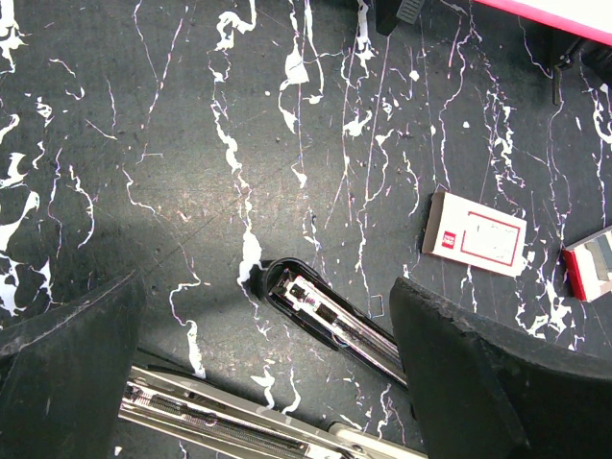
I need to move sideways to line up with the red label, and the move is 4.4 in to the right.
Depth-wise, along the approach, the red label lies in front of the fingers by 3.1 in.
